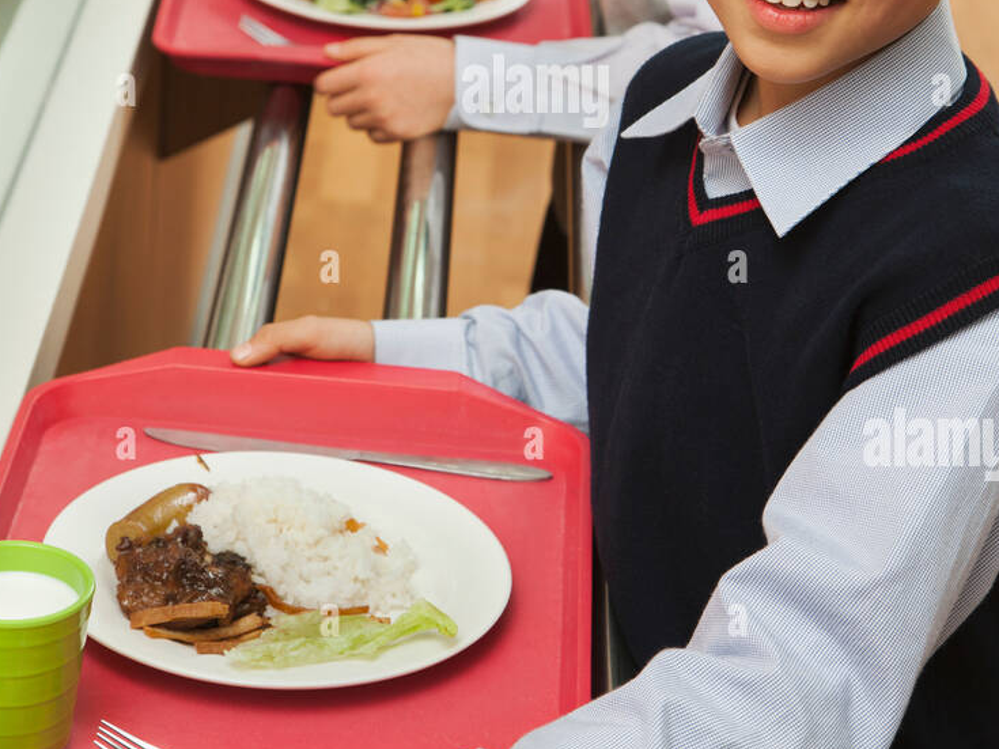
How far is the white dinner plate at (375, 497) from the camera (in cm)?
104.8
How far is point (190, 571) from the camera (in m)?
0.995
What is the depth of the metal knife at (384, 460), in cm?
115.1
